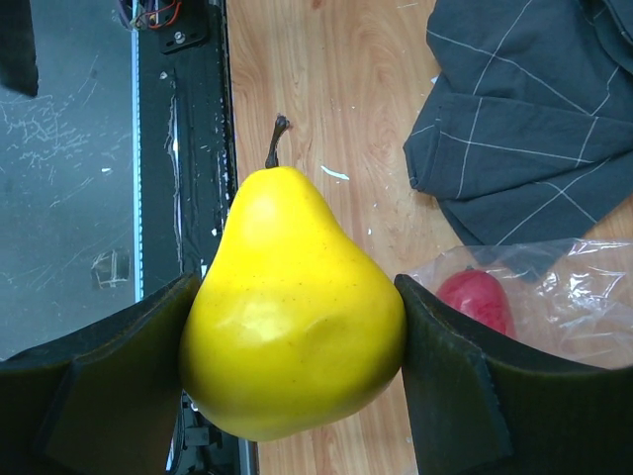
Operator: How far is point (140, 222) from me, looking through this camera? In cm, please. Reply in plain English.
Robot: In this image, the depth of point (140, 222) is roughly 45.8 cm.
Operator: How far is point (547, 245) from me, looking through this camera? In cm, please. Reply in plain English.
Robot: In this image, the depth of point (547, 245) is roughly 31.8 cm.
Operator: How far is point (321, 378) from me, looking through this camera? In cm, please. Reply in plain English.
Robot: In this image, the depth of point (321, 378) is roughly 9.9 cm.
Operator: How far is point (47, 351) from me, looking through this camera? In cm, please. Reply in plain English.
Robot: In this image, the depth of point (47, 351) is roughly 7.6 cm.
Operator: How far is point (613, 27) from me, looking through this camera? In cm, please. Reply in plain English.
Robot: In this image, the depth of point (613, 27) is roughly 31.2 cm.
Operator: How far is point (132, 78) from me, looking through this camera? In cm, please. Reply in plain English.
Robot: In this image, the depth of point (132, 78) is roughly 50.2 cm.
